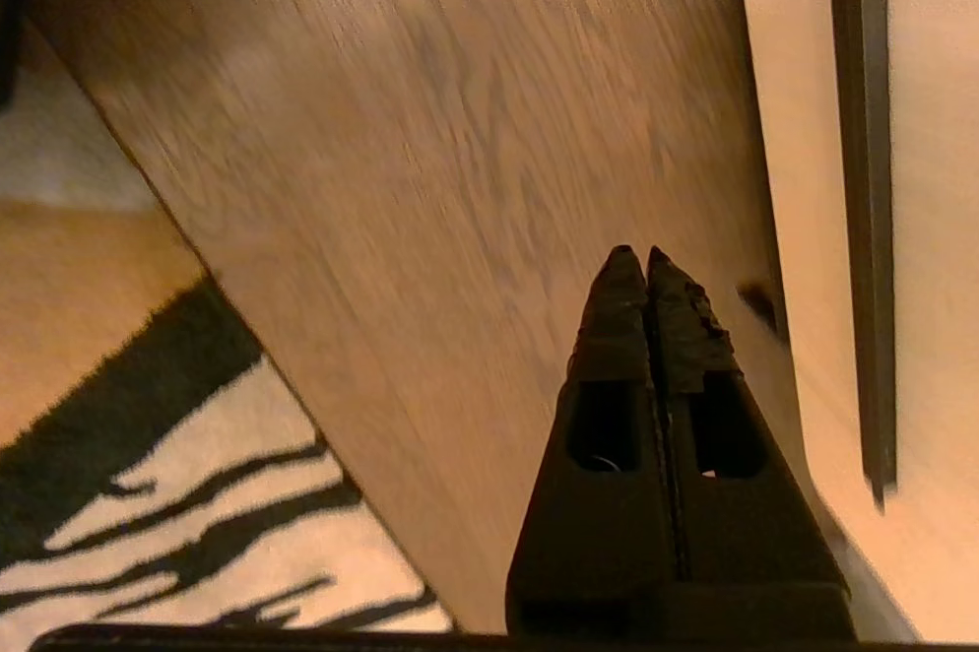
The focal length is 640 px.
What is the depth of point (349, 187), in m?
0.51
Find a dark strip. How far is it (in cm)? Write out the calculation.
Pixel: (197, 348)
Edge pixels: (44, 415), (107, 483)
Size in pixels = √((107 - 44)² + (483 - 415)²) = 93 px
Real size ≈ 8.2 cm
Distance = focal length × real size / size in pixels = 640 × 8.2 / 93 = 56.4 cm
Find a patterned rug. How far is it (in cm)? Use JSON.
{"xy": [166, 510], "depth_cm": 60.4}
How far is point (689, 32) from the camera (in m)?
0.51
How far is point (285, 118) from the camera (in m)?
0.48
